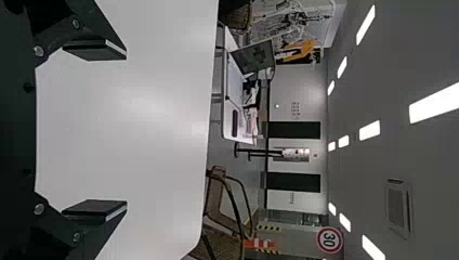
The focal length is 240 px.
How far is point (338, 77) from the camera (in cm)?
794.3
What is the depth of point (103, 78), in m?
0.303
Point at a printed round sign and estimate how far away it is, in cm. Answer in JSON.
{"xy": [329, 239], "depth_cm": 426.9}
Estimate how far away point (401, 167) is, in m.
3.577
